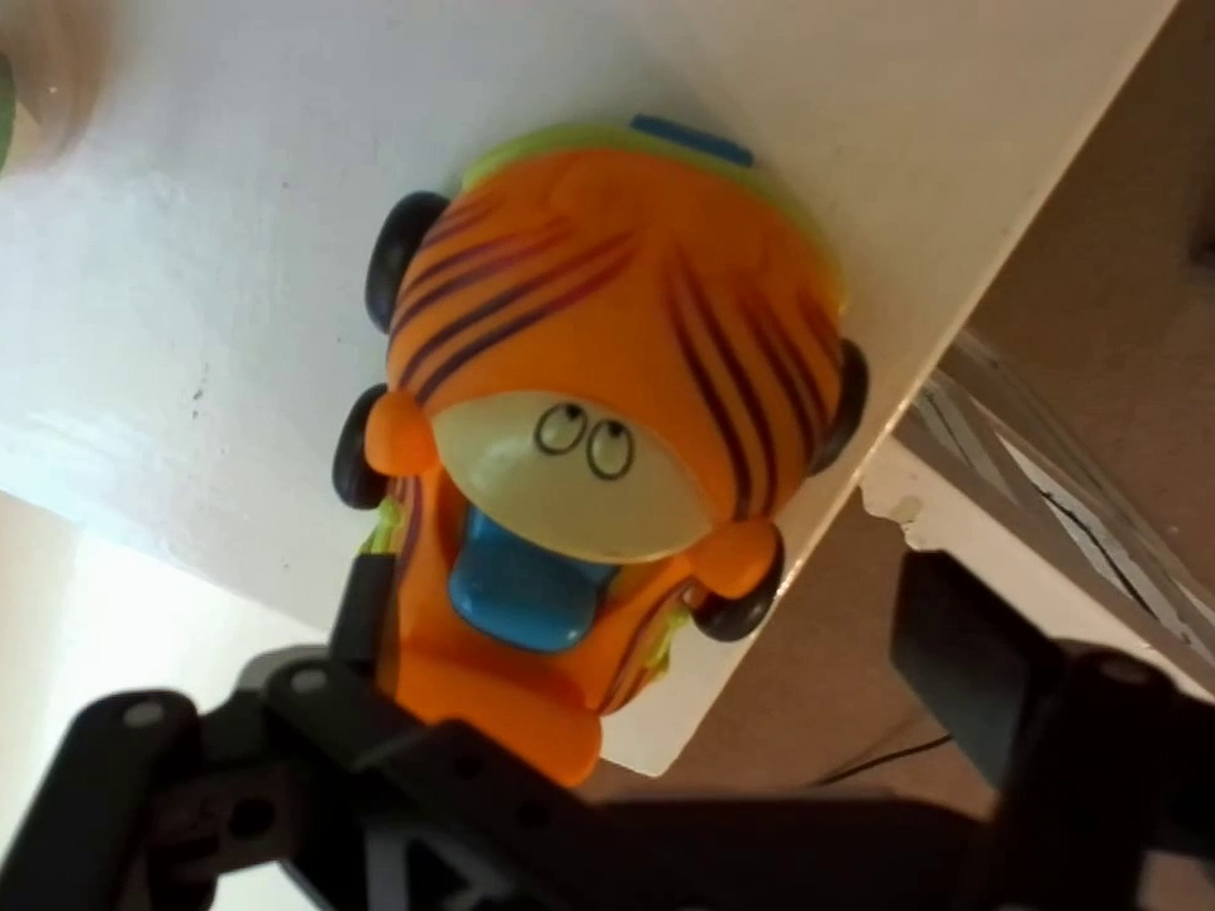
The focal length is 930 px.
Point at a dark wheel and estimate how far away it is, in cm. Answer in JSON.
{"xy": [385, 263], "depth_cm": 17.5}
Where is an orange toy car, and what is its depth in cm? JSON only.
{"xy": [620, 396], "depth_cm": 14.5}
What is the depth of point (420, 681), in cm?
17.7
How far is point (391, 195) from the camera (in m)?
0.198
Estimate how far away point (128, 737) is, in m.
0.103
